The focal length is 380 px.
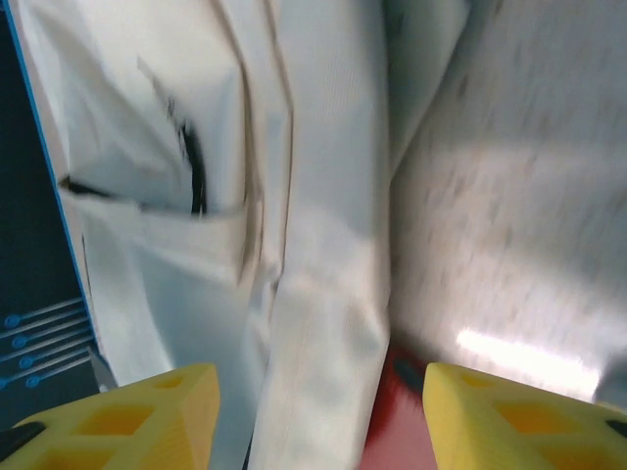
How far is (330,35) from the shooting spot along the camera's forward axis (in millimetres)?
106

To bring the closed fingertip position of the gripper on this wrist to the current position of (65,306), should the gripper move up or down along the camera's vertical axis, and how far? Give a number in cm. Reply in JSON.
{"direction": "down", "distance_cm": 7.5}

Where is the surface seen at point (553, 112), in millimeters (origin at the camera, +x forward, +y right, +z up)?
(97, 61, 33)

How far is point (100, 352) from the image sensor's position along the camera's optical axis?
0.586 meters

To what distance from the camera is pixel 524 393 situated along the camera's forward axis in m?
0.072

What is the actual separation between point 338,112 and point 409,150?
31 mm

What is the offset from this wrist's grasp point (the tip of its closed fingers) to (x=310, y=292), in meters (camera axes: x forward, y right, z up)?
(0.042, -0.003, 0.016)

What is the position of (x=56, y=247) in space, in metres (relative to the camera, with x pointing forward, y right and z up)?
(0.587, -0.400, -0.013)

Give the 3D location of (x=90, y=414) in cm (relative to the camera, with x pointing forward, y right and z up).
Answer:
(6.8, -4.0, -3.1)

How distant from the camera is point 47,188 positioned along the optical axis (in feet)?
1.850

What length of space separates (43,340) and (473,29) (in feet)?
2.369

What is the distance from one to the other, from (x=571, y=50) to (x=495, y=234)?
0.051 m

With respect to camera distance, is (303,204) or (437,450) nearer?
(437,450)

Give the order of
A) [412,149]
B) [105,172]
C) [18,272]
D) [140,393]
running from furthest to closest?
1. [18,272]
2. [105,172]
3. [412,149]
4. [140,393]

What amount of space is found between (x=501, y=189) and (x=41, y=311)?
27.24 inches

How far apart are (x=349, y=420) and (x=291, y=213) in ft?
0.251

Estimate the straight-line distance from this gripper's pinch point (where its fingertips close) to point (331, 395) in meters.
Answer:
0.050

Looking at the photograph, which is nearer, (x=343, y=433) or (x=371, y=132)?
(x=371, y=132)

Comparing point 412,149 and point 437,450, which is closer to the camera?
point 437,450

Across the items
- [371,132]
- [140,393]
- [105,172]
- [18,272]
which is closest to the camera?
[140,393]

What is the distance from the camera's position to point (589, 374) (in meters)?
0.107

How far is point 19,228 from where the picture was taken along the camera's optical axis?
0.551 m

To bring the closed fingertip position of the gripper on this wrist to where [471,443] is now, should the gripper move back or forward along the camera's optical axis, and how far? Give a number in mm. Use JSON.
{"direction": "back", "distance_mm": 27}

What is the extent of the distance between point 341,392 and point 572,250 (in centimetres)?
8.5

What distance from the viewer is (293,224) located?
13.6 cm

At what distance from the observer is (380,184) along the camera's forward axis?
0.110 meters

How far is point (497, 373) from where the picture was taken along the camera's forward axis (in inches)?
5.00
